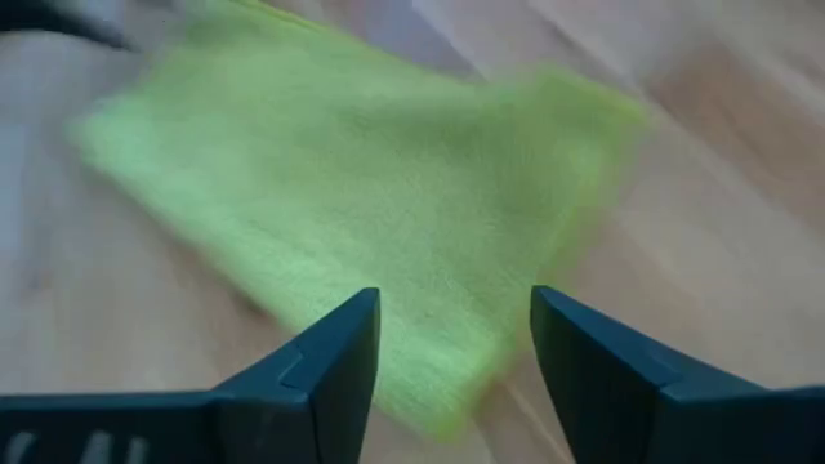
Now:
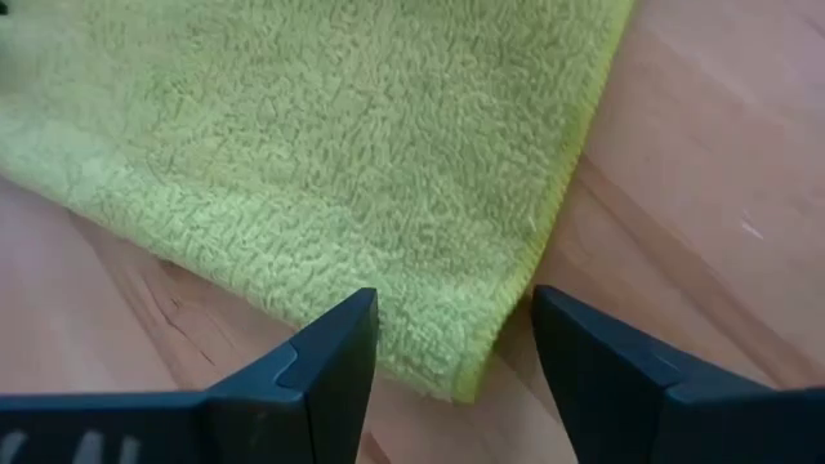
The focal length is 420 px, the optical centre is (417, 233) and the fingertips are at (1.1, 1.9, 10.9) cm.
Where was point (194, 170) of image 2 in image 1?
[283, 235]
